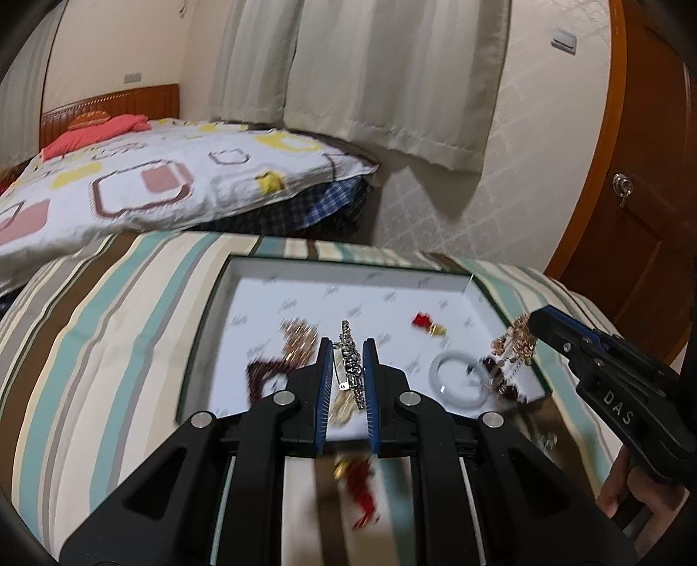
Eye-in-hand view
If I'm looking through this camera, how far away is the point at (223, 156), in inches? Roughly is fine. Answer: The depth is 26 inches.
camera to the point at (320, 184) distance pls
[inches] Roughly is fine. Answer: I'd estimate 31 inches.
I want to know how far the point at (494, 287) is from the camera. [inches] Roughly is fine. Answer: 16 inches from the camera.
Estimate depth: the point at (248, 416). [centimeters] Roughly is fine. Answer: I'd estimate 6 centimeters.
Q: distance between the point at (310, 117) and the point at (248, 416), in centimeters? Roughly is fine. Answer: Around 113 centimeters.
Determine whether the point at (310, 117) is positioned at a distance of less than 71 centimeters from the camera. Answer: no
